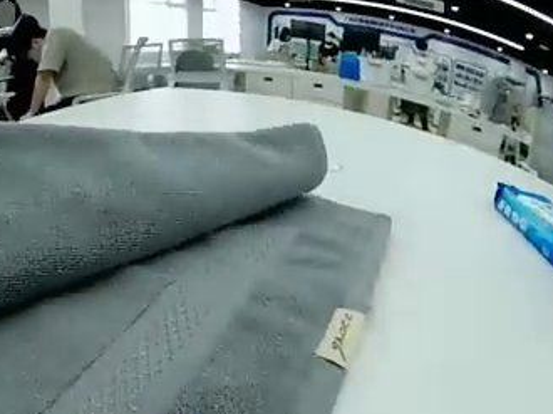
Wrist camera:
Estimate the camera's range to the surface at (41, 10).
316.4 cm
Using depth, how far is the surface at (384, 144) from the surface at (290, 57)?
454.5 cm
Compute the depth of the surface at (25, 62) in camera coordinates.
158.4 cm
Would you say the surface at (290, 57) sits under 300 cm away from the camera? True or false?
false
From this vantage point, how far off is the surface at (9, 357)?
11.6 cm
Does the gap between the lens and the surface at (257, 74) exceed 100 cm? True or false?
true
